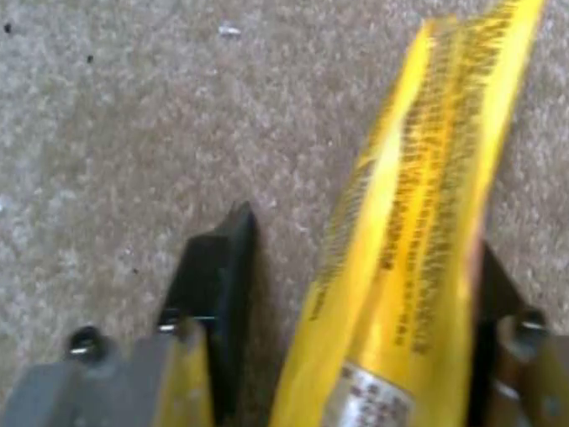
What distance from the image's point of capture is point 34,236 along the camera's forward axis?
158 mm

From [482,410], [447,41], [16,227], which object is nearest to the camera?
[482,410]

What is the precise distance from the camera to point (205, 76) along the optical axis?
0.181 metres

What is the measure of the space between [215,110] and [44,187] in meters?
0.072

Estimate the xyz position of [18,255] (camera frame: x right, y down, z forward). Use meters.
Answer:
(-0.100, 0.012, 0.156)

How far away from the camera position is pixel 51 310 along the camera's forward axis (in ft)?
0.484

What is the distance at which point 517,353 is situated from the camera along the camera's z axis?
0.263ft

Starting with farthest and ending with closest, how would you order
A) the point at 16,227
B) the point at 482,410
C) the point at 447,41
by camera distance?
1. the point at 16,227
2. the point at 447,41
3. the point at 482,410

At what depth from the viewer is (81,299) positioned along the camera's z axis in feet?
0.488

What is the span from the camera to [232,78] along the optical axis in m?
0.179

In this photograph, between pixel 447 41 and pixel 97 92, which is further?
pixel 97 92

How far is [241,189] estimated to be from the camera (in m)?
0.162

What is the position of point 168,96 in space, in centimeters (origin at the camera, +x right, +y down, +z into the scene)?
(-5.0, -3.8, 18.0)

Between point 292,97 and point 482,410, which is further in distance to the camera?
point 292,97

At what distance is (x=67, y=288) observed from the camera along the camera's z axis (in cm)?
15.0

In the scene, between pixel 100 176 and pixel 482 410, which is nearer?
pixel 482 410

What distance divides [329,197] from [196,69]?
0.074 m

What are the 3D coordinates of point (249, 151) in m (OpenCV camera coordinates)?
(-0.014, -0.019, 0.169)

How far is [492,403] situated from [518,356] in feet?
0.039

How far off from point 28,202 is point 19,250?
0.015 m

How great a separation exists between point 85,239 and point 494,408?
143 millimetres

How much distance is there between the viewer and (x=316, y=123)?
172mm
